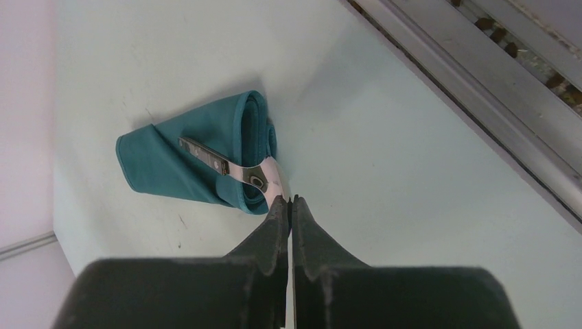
Q1. Pick the nearer of the table @ (412, 171) and the point at (176, 56).
A1. the table @ (412, 171)

Q2. is the camera less than 200 millimetres away from the case @ (185, 164)
Yes or no?
A2. no

Q3. Out of the point at (47, 104) and the point at (289, 149), which is closer in?
A3. the point at (289, 149)

Q4. Along the viewing direction, how far away is the point at (336, 125) in mm?
A4. 207 millimetres

Q5. Between the point at (214, 88) and the point at (249, 247), which is nearer the lens?
A5. the point at (249, 247)

Q6. If you stretched a string from the table @ (412, 171) straight to the point at (176, 56), how long would it be in mm?
A6. 259 millimetres

